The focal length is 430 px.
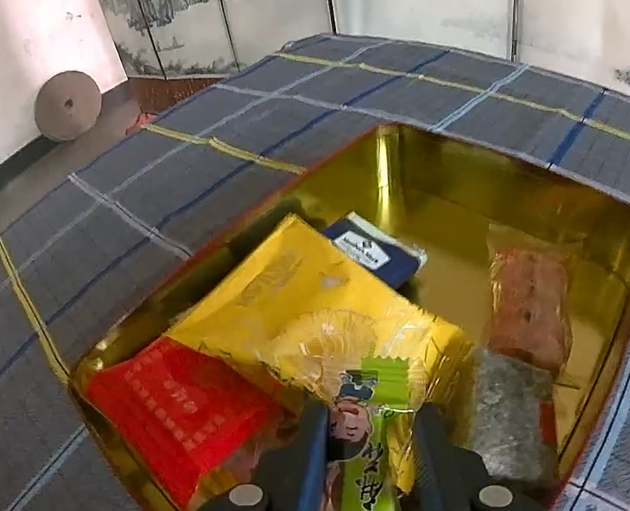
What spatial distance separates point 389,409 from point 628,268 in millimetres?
170

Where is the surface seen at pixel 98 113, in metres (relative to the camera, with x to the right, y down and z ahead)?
(-1.457, -0.965, 2.507)

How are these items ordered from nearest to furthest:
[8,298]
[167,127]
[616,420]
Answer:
1. [616,420]
2. [8,298]
3. [167,127]

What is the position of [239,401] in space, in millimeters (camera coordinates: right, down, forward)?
(-26, 48, 135)

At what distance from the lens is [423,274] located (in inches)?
9.03

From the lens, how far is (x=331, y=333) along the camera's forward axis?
0.140 meters

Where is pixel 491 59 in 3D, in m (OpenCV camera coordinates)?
(0.217, -0.259, 0.479)

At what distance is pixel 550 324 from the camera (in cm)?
16.4

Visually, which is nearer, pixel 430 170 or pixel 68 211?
pixel 430 170

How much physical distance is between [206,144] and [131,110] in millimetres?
2547

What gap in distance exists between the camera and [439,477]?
76mm

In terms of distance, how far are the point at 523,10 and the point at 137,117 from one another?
2184 millimetres

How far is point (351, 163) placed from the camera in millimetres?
255

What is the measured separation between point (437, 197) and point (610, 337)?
139 mm

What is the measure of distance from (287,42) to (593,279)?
1283 mm

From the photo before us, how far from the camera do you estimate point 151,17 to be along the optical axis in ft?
5.112

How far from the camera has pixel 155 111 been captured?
205.7 cm

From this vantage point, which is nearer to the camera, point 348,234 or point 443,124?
point 348,234

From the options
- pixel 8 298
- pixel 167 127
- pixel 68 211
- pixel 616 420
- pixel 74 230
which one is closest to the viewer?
pixel 616 420

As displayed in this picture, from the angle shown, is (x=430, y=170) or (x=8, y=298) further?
(x=8, y=298)

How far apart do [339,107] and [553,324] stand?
12.34 inches

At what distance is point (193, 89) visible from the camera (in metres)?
1.732

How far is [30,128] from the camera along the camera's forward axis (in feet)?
7.743
